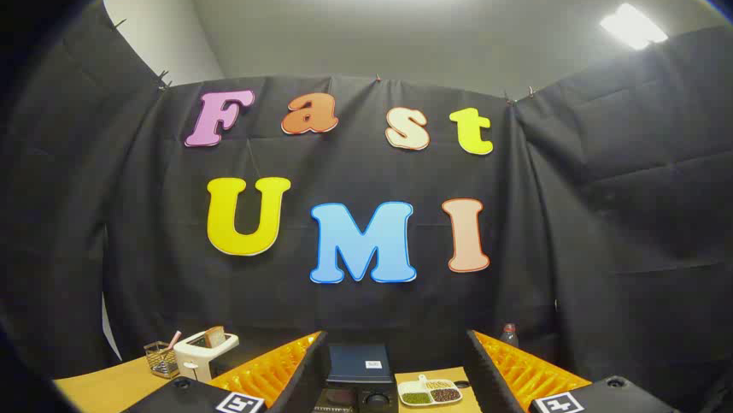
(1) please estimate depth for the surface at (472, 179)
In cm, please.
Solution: Depth: 108.5 cm.
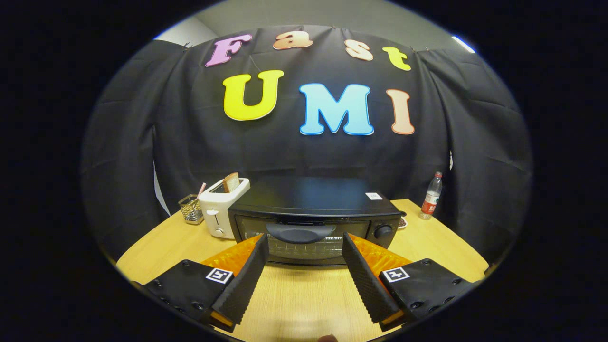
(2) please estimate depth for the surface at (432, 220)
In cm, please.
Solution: Depth: 44.5 cm.
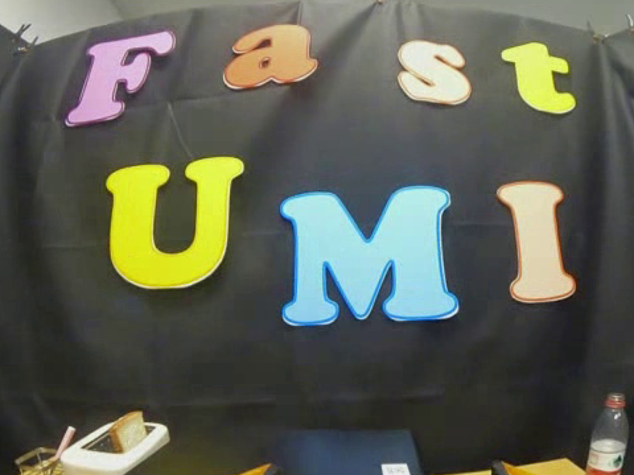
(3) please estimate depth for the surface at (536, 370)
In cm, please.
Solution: Depth: 79.6 cm.
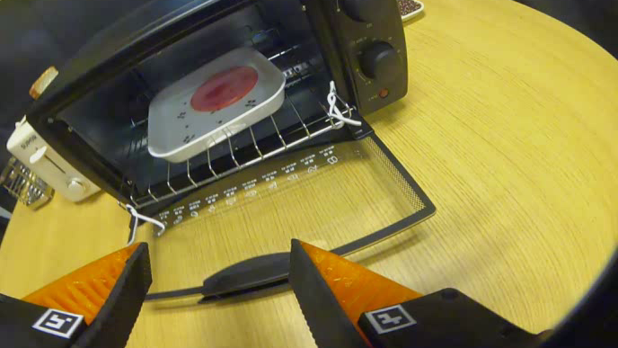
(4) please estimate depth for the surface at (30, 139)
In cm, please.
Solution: Depth: 23.9 cm.
